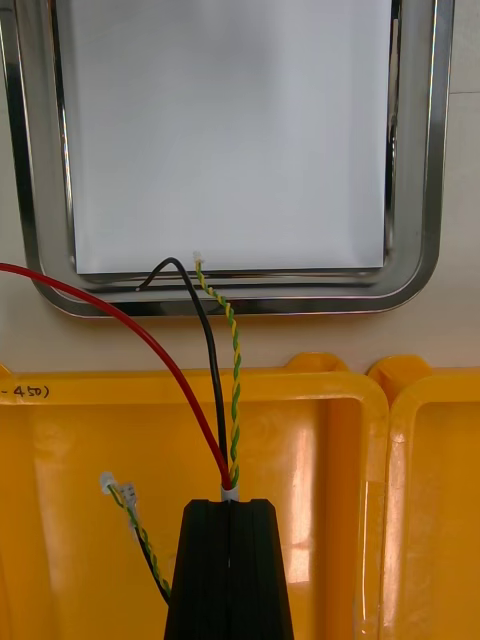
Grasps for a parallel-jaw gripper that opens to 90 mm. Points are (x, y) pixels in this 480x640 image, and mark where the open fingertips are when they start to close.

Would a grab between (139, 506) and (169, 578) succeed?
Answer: Yes

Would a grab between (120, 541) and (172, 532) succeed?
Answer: Yes

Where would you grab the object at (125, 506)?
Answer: [[128, 531], [158, 507]]

